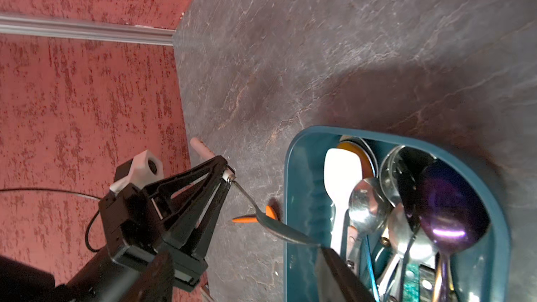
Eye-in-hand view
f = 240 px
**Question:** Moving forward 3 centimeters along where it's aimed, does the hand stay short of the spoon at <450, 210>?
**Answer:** yep

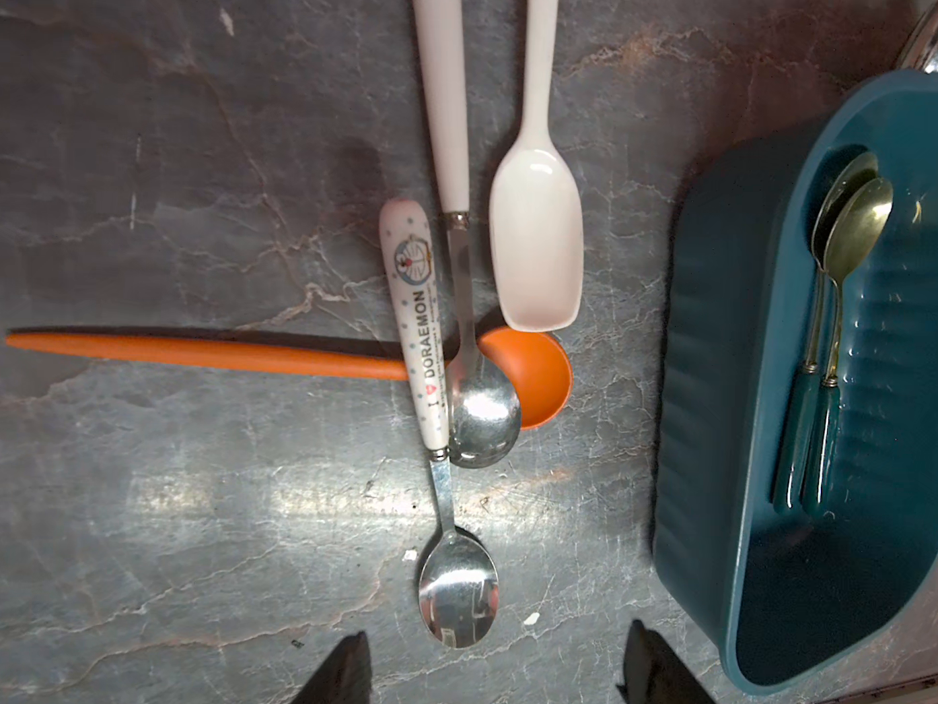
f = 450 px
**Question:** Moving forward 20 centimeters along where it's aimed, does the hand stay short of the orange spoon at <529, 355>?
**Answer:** nope

